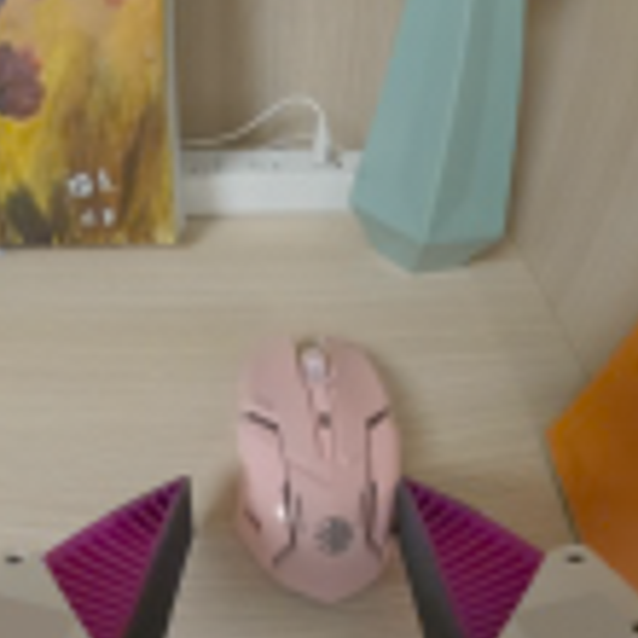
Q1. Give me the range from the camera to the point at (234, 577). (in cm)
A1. roughly 18.1 centimeters

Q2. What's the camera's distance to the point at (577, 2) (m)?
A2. roughly 0.228 meters

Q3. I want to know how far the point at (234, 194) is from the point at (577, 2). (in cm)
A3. roughly 25.9 centimeters

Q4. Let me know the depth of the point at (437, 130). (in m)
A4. roughly 0.238 meters

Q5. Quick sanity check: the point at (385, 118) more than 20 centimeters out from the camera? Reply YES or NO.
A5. YES

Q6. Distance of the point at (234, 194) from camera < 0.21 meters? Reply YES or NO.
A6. NO

